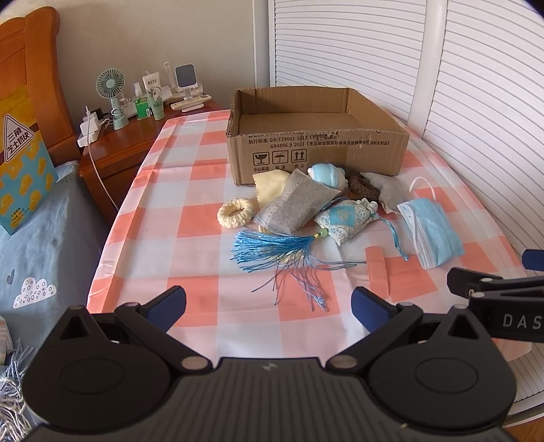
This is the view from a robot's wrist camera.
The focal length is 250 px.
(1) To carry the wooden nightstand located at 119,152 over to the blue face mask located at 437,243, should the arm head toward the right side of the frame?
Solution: yes
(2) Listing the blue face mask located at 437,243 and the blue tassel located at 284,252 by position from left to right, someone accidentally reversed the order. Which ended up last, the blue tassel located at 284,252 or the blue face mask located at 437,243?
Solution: the blue tassel
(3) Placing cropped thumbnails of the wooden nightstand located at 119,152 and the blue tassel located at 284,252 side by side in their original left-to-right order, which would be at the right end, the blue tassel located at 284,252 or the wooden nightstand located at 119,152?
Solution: the blue tassel
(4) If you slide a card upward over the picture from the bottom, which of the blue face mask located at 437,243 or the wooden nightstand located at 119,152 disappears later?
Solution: the wooden nightstand
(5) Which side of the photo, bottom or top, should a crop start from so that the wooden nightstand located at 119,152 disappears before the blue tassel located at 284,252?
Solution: top
